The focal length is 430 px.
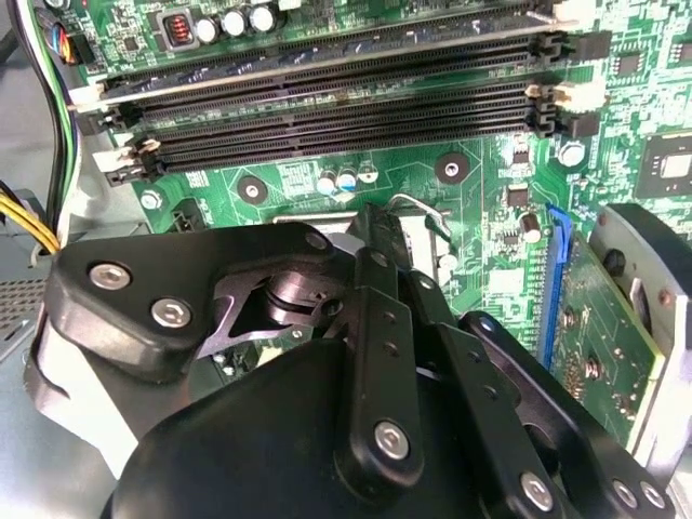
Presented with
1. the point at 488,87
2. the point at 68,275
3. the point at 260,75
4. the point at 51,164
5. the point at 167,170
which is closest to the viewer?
the point at 68,275

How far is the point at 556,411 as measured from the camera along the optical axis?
3.83 inches

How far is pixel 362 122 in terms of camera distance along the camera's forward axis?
0.14 meters

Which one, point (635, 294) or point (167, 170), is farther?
point (167, 170)

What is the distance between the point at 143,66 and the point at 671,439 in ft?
0.64

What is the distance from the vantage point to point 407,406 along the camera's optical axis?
0.235 feet

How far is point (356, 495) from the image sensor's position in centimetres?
6.1

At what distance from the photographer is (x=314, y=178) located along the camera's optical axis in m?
0.16

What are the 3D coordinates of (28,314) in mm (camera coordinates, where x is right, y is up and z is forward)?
(-107, -19, 143)

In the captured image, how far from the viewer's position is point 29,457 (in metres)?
0.13

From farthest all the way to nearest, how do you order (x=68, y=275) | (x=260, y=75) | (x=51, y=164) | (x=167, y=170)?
(x=51, y=164) → (x=167, y=170) → (x=260, y=75) → (x=68, y=275)

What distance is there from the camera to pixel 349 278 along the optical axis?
11.6 cm

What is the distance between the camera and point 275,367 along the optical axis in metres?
0.08

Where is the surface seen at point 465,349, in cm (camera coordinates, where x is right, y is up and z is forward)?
(2.7, -2.1, 9.6)

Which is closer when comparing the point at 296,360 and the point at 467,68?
the point at 296,360

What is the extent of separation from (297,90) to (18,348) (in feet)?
0.39

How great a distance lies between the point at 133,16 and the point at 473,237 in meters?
0.14

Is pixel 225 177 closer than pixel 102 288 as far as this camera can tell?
No

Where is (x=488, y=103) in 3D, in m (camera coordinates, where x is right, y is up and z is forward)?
(0.044, 0.048, 0.132)

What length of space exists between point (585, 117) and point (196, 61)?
121mm

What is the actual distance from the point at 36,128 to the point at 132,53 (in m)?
0.07

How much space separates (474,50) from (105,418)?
0.13 meters

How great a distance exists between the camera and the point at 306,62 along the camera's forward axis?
0.11 m
